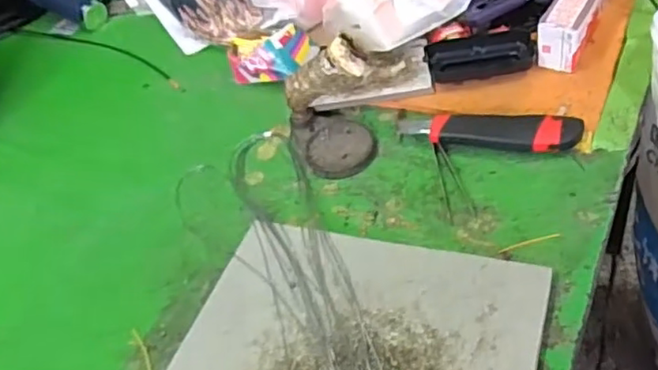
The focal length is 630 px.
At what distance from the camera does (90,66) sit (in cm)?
79.8

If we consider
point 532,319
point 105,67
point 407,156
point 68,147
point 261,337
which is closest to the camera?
point 532,319

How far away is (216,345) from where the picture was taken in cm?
49.6

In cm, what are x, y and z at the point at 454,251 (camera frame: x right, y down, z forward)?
(10.2, 5.4, 50.3)

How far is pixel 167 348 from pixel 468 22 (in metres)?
0.425

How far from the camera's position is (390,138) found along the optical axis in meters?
0.609

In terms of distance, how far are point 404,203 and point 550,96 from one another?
0.182 meters

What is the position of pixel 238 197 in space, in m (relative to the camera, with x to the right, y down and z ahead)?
(-0.075, 0.011, 0.607)

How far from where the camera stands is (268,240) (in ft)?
1.802

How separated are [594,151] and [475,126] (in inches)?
4.47

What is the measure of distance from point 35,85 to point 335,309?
485 millimetres

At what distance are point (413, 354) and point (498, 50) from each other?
1.124ft

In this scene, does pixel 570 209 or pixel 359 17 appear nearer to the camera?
pixel 570 209

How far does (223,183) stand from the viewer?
62.4 centimetres

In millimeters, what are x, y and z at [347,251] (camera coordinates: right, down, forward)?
(18, 53, 521)

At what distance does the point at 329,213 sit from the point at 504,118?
0.183 meters

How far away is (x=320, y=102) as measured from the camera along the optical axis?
25.31 inches

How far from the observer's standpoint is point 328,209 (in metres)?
0.568

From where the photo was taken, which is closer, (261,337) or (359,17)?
(261,337)

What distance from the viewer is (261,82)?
2.326ft

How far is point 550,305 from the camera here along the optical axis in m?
0.452

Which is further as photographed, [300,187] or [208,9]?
[208,9]

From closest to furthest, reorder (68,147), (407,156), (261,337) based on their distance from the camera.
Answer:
(261,337), (407,156), (68,147)
